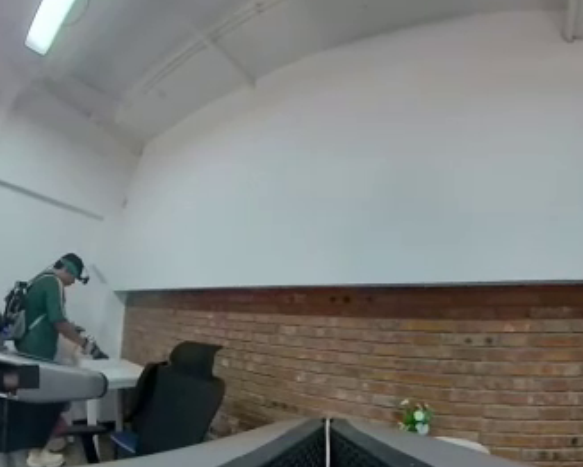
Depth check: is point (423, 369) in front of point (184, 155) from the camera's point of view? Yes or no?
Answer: yes
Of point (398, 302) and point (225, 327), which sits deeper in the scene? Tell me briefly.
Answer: Between point (398, 302) and point (225, 327), the greater distance from the camera belongs to point (225, 327).
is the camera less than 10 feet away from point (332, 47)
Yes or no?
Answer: yes
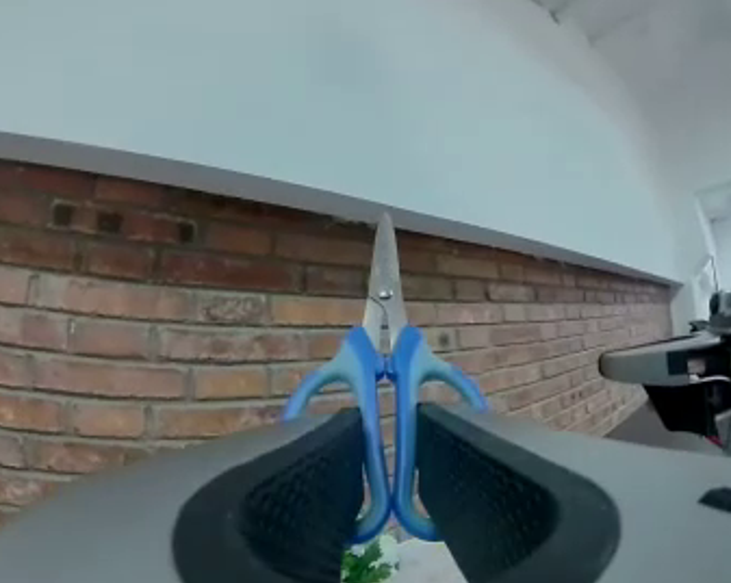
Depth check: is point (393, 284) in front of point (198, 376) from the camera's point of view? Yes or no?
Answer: yes
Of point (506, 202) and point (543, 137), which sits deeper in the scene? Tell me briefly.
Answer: Between point (506, 202) and point (543, 137), the greater distance from the camera belongs to point (543, 137).
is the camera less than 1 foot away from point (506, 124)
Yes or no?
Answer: no
